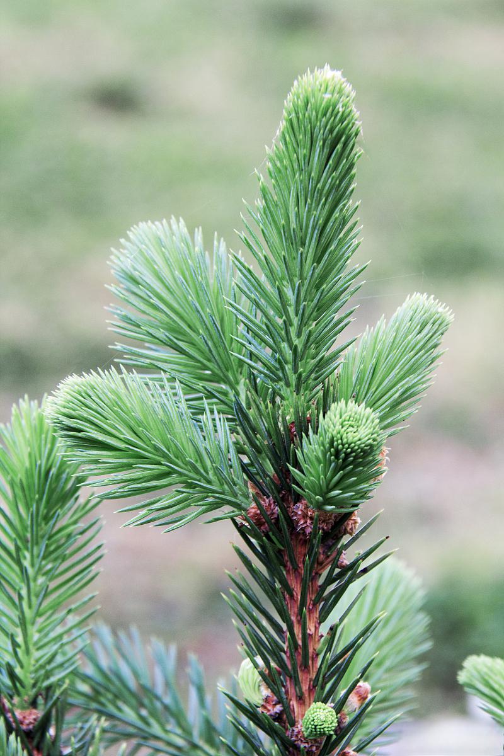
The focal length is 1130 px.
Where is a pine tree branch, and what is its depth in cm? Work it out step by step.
Location: (302, 239)
Edge pixels: (287, 402), (326, 67)
Size in the image = √((326 - 287)² + (402 - 67)²) = 337 px
Actual size ≈ 7.3 cm
Depth = focal length · actual size / size in the image = 1130 · 7.3 / 337 = 24.5 cm
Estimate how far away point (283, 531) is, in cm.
24.0
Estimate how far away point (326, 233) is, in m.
0.243
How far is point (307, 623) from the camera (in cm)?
24.5
